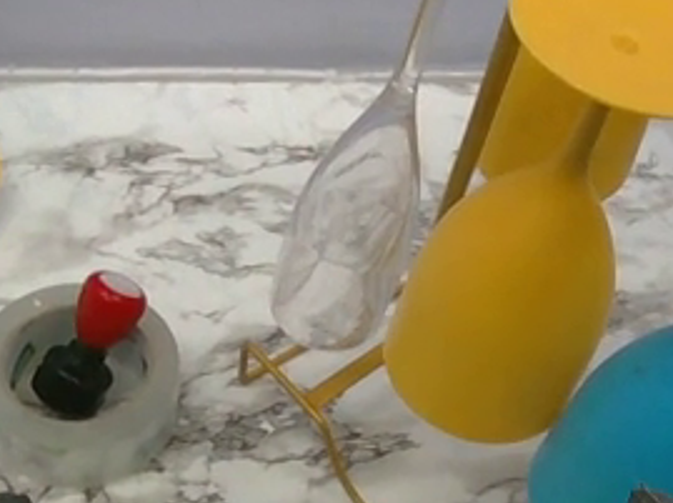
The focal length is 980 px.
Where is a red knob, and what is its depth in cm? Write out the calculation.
Pixel: (108, 309)
Edge pixels: (97, 346), (121, 275)
Span in pixels = sqrt((121 - 97)^2 + (346 - 275)^2) = 75 px
Physical span ≈ 4.1 cm
Depth = focal length * physical span / span in pixels = 980 * 4.1 / 75 = 53.6 cm
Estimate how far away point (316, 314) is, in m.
0.436
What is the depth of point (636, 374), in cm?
32.6
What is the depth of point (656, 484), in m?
0.324
